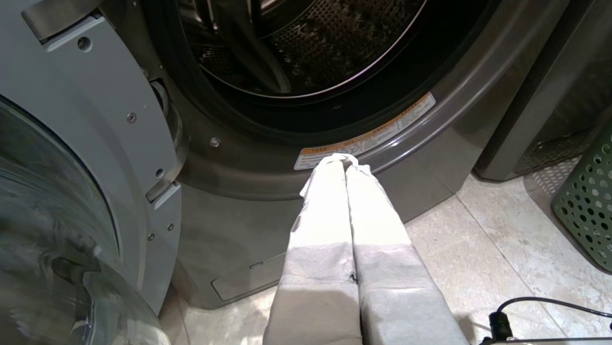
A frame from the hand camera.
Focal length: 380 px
From where the picture was taken, point (x=482, y=272) is about 0.818 m away.
Comparing point (x=473, y=161) and point (x=67, y=84), the more distant object is point (x=473, y=161).
Relative to the camera, point (x=358, y=151) sits at a depth of 0.603 m.
From where the picture was taken, point (x=473, y=91) is about 0.614 m away.
The distance from the camera to point (x=57, y=112) is 0.242 m.
Point (x=95, y=86) is at a depth of 0.258 m.
Point (x=482, y=272) and point (x=95, y=86) are 0.815 m apart.
